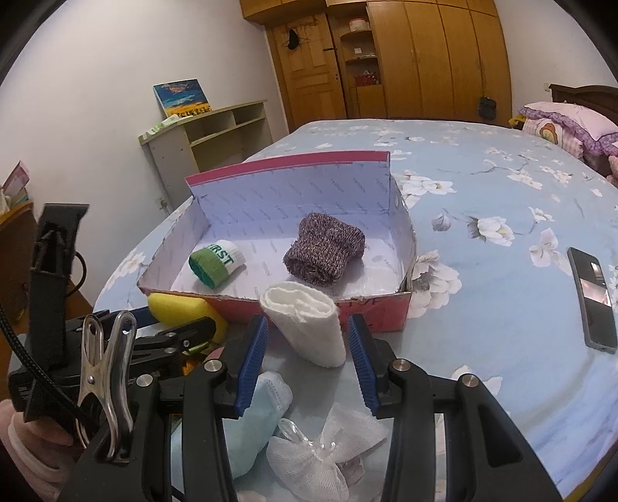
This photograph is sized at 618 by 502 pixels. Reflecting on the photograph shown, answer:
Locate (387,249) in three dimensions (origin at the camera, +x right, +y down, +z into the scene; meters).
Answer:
(0.084, -0.011, 0.246)

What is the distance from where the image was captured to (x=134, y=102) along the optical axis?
0.964m

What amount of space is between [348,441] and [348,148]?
0.641 m

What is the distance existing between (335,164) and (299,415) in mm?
247

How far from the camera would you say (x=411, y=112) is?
2.154m

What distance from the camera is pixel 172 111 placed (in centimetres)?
124.0

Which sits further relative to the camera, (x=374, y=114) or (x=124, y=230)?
(x=374, y=114)

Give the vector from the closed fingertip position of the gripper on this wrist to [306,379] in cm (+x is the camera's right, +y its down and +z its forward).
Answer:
(-0.3, 5.6, 3.7)

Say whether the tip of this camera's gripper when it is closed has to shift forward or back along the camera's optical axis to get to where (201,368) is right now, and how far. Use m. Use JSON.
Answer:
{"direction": "back", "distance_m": 0.058}

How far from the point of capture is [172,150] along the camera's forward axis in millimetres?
1161

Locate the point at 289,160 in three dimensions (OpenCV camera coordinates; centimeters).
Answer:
(-2.3, -11.4, 25.8)

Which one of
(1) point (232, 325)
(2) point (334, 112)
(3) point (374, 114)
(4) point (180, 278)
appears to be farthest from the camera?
(2) point (334, 112)

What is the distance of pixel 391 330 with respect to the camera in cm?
18.0

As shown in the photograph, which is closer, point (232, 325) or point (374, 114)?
point (232, 325)

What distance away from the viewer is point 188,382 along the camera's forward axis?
0.064m

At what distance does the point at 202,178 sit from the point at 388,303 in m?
0.283

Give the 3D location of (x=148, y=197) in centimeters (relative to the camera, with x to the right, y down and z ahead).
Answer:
(-106.5, -41.0, 127.2)

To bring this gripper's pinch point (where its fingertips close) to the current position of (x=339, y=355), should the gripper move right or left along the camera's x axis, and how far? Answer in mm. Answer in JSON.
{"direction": "right", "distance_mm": 20}

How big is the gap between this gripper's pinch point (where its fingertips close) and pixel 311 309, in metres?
0.011

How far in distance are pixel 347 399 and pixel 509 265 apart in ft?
0.701

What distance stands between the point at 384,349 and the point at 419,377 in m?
0.020

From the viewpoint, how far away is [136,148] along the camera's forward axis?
3.623 ft

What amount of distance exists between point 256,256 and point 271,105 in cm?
318.4

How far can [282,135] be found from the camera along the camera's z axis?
3.053 meters

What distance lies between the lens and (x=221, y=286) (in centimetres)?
25.5

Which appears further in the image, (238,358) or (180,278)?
(180,278)

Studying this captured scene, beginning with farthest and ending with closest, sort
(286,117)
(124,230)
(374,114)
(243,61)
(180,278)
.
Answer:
(286,117)
(374,114)
(243,61)
(124,230)
(180,278)
